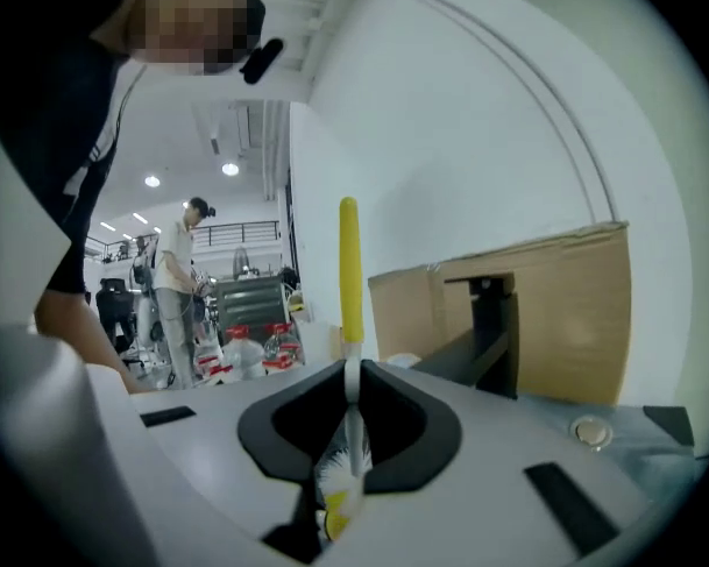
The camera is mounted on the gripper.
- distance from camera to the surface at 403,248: 1.5 ft
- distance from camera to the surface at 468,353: 0.4 ft
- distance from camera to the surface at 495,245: 0.8 ft
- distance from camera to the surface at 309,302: 6.3 ft
